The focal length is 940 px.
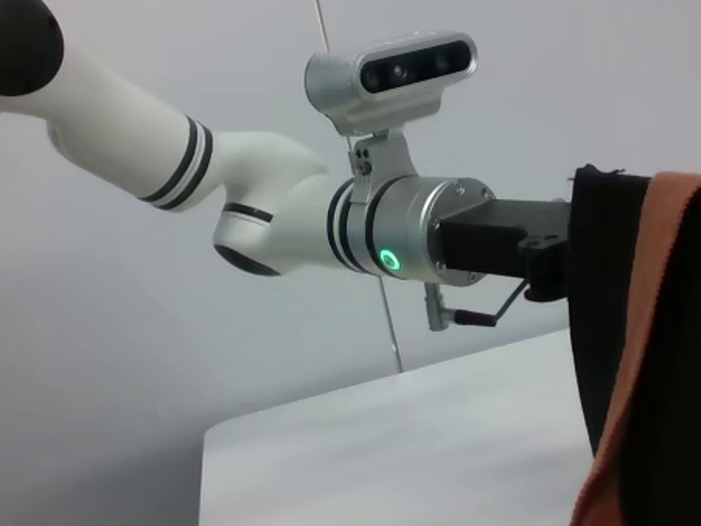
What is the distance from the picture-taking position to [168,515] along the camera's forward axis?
34.66 inches

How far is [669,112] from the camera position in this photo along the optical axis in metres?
0.910

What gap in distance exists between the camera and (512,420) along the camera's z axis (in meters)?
0.684

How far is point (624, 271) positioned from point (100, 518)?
2.246ft

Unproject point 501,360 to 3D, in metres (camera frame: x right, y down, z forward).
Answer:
(0.135, 0.087, 0.839)

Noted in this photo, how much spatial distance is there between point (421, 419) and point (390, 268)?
0.223 m

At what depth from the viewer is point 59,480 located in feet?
2.828

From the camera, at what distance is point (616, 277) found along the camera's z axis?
31.4cm

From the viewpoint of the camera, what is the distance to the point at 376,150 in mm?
545

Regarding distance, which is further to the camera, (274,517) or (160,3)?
(160,3)

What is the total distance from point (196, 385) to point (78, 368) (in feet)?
0.342

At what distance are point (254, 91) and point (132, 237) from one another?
169mm

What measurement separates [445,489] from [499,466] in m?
0.042

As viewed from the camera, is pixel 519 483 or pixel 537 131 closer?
pixel 519 483

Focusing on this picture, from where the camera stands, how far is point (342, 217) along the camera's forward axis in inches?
22.21

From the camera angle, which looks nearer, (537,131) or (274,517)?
(274,517)

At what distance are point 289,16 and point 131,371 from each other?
13.74 inches

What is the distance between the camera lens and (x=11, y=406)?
84.8cm

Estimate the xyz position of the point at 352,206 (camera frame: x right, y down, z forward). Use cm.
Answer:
(0.1, -3.4, 55.7)

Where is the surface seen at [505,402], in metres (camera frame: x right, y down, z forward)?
(0.120, 0.108, 0.727)

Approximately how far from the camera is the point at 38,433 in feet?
2.803
